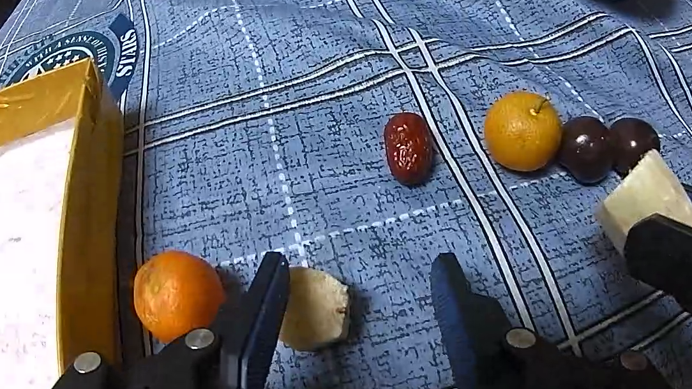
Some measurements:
Could you tell me the width of the red date, in inches? Answer in JSON.
Answer: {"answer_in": 0.7}
The red date, length end to end, in inches? Answer in JSON.
Answer: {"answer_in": 1.2}
Of the red date and the orange at (176,291), which is a longer way from the camera? Answer in JSON.
Answer: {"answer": "red date"}
